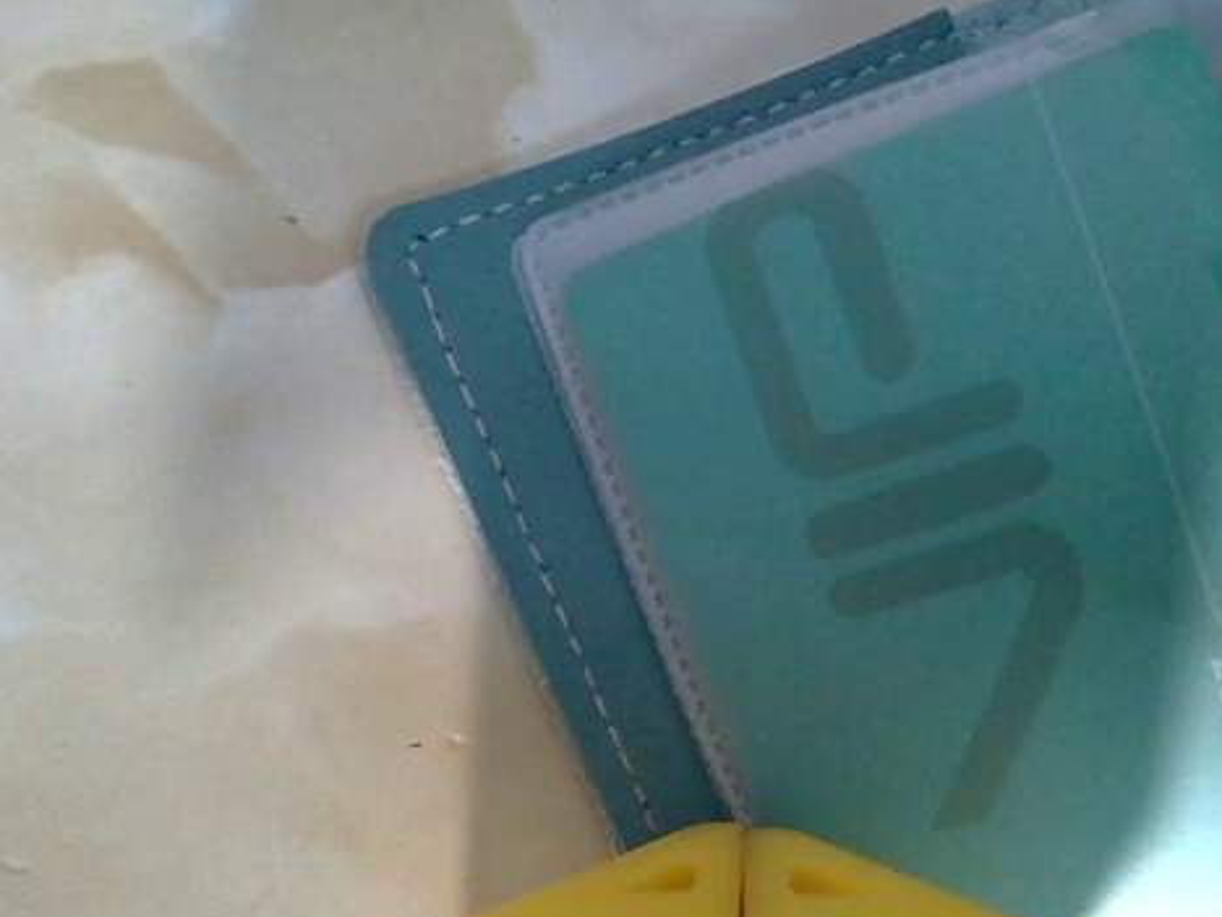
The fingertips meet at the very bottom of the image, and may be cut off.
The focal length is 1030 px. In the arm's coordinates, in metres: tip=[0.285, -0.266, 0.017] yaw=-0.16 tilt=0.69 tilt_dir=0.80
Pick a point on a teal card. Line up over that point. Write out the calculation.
Teal card: at (1014, 628)
Going straight down, the gripper lands at: (723, 868)
Offset right in the picture ≈ 0.016 m
Offset up in the picture ≈ 0.023 m
Picture right, in the arm's axes = (cos(yaw), sin(yaw)) = (cos(-0.16), sin(-0.16)) = (0.987, -0.159)
Picture up, in the arm's axes = (-sin(yaw), cos(yaw)) = (0.159, 0.987)
Move = offset right × picture right + offset up × picture up = 0.016 × (0.987, -0.159) + 0.023 × (0.159, 0.987) = (0.019, 0.020) m
Goal = tip + move = (0.285, -0.266) + (0.019, 0.020) = (0.304, -0.246) m
Distance to move = √(0.019² + 0.020²) = 0.028 m
Lined up to begin with (within 0.02 m)? 0.028 ≥ 0.02, so no
